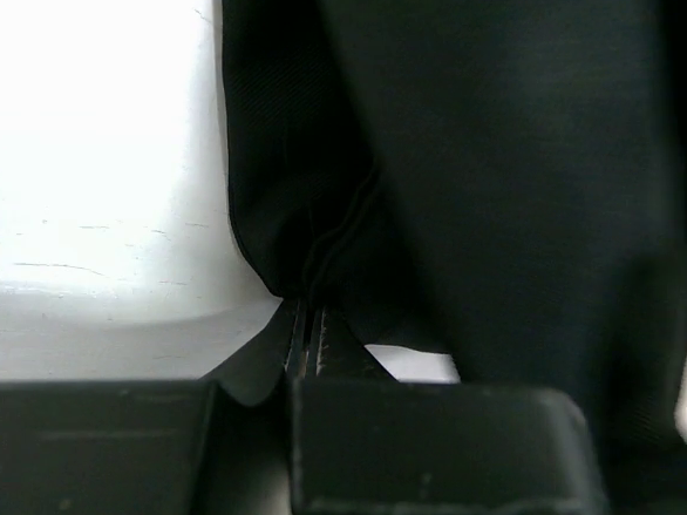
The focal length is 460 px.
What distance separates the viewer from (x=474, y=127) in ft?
0.417

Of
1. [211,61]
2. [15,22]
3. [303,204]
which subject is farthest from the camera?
[303,204]

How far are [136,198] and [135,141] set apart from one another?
0.013 metres

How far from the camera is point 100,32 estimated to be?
0.299 ft

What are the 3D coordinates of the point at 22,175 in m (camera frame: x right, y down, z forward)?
(-0.065, -0.017, 0.090)

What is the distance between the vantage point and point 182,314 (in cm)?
12.4

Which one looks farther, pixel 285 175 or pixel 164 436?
pixel 285 175

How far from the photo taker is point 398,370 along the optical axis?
0.640 ft

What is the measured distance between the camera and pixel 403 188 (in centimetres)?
12.8

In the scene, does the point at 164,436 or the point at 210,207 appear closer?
the point at 164,436

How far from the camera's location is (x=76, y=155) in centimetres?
9.5

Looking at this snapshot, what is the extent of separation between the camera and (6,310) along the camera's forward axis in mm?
96

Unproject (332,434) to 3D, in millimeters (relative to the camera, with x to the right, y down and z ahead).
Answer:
(-1, 12, 32)

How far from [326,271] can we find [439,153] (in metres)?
0.047

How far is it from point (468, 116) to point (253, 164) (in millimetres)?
60

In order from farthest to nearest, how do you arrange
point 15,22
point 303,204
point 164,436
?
point 303,204, point 15,22, point 164,436

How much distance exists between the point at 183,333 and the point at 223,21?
0.080 m

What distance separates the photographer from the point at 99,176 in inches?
3.93

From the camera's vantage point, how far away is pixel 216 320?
13.2 centimetres

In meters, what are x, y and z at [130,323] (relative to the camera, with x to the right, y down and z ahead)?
(-0.054, 0.017, 0.115)

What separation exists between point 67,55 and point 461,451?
10.0cm

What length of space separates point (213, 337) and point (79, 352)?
0.118 ft
